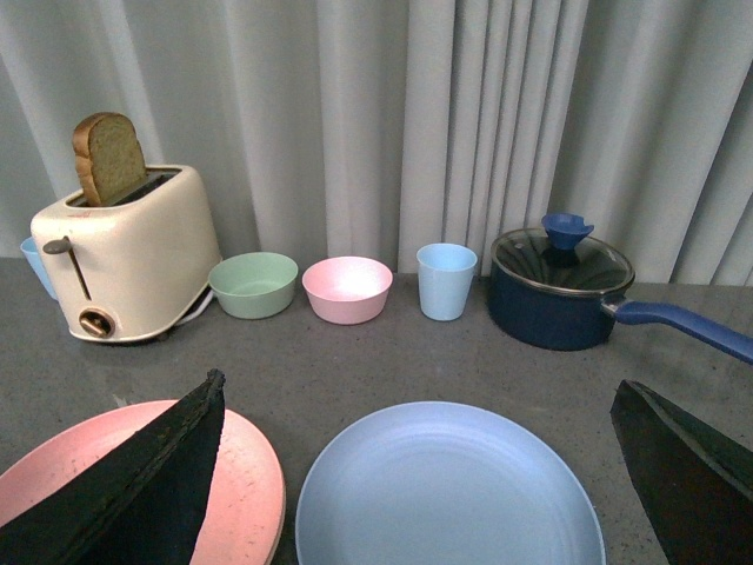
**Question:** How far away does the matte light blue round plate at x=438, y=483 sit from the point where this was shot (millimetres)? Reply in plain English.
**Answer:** That's 386 millimeters.

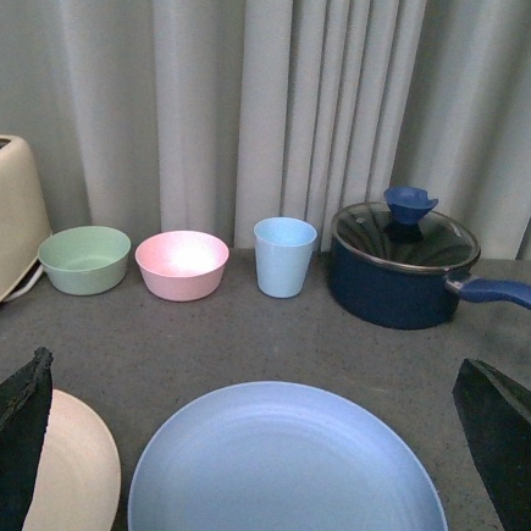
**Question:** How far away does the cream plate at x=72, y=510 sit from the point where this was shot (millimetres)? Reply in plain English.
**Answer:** That's 346 millimeters.

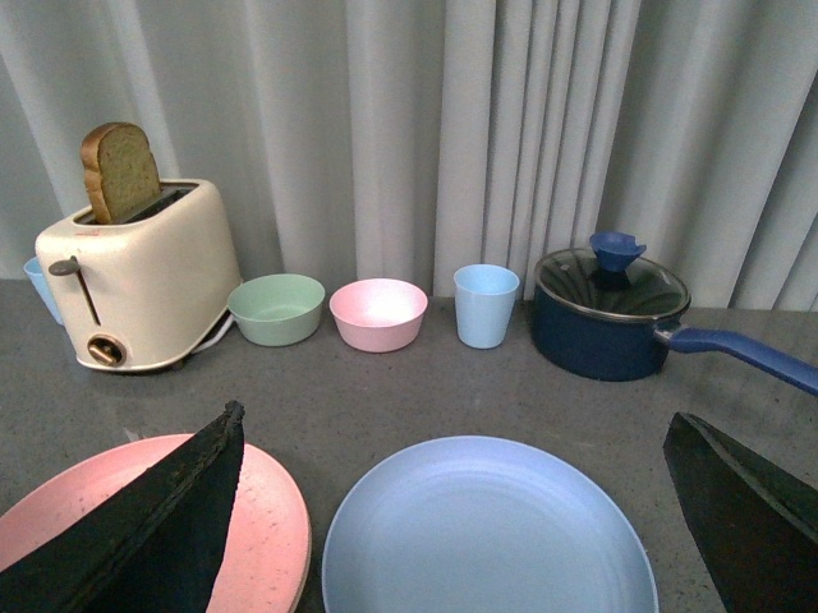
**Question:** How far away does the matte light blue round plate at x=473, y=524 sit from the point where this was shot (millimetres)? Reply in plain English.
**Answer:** That's 386 millimeters.

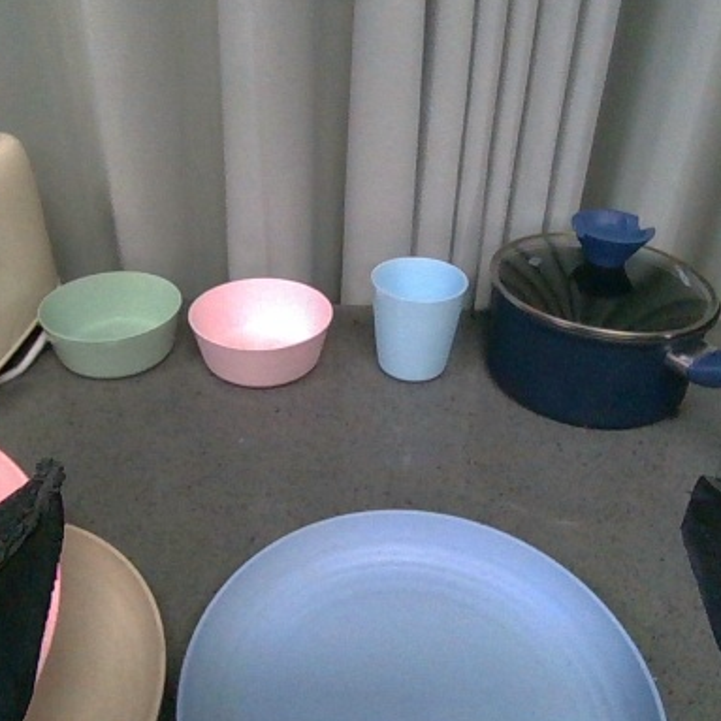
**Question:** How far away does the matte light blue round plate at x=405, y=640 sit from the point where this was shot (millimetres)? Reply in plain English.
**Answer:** That's 384 millimeters.

